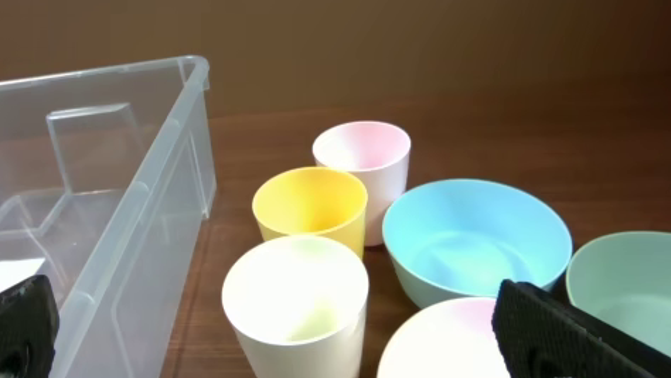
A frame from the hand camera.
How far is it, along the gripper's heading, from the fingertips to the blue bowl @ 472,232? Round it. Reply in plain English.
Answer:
About 23 cm, forward only.
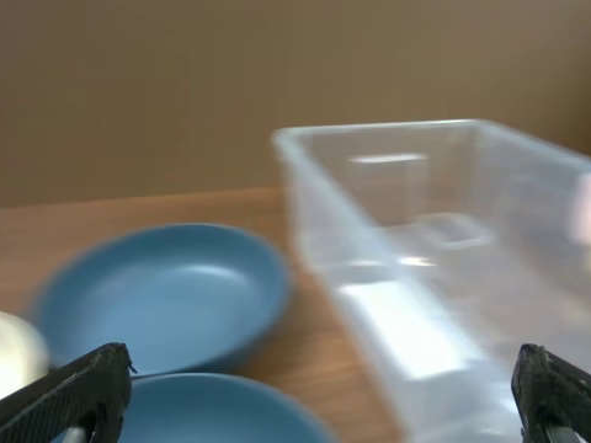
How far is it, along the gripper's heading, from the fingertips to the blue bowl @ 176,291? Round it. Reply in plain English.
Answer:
About 25 cm, forward only.
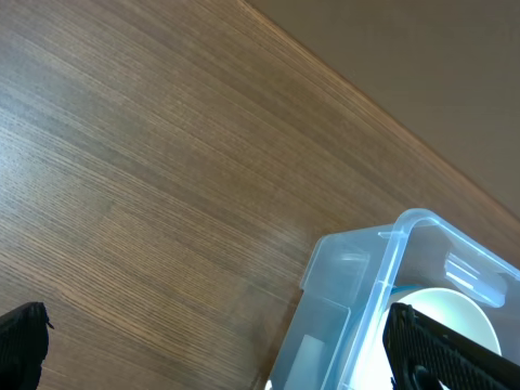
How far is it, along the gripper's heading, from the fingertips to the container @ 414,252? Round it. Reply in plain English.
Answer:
About 21 cm, forward only.
